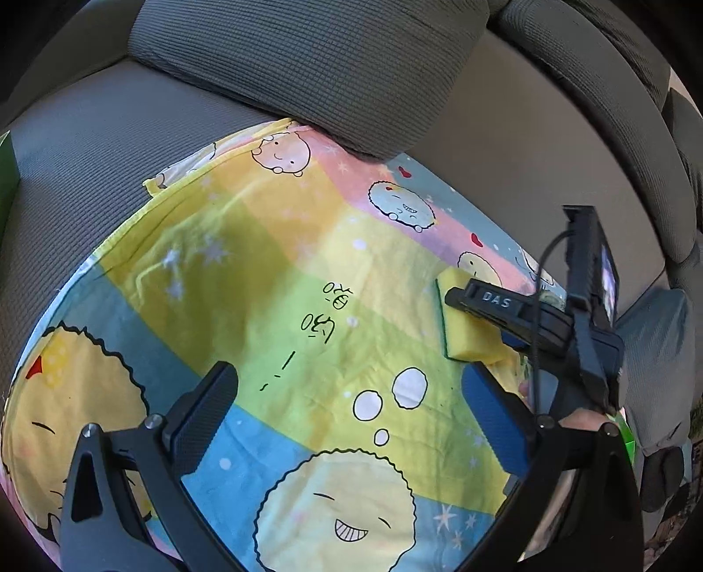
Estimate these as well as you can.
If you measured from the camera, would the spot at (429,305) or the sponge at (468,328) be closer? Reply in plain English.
Of the spot at (429,305) and the sponge at (468,328), the one in front from the camera's view is the sponge at (468,328).

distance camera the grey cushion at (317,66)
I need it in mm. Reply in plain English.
The distance from the camera to the grey cushion at (317,66) is 241 millimeters.

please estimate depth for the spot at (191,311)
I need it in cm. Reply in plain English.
The spot at (191,311) sits 16.2 centimeters from the camera.

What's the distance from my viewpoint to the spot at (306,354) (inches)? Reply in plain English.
The spot at (306,354) has a depth from the camera of 7.5 inches.

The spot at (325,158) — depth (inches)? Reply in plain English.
Relative to the camera, the spot at (325,158) sits at a depth of 12.1 inches.

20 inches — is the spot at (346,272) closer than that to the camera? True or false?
True

